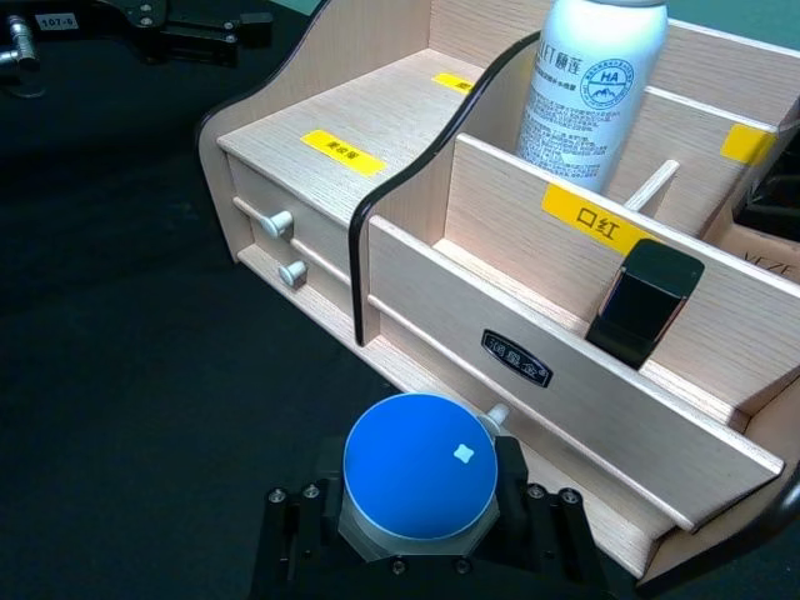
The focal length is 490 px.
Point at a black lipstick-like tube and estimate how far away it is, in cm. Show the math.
Location: (646, 304)
Edges: (610, 354), (674, 249)
Size in the image = sqrt((674 - 610)**2 + (354 - 249)**2) = 123 px
True size ~ 3.8 cm
Distance from the camera = focal length * true size / size in the image = 490 * 3.8 / 123 = 15.1 cm
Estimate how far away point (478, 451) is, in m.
0.16
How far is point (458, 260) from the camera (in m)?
0.25
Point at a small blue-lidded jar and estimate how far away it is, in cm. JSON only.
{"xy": [421, 466], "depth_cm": 16.2}
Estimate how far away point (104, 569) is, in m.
0.19
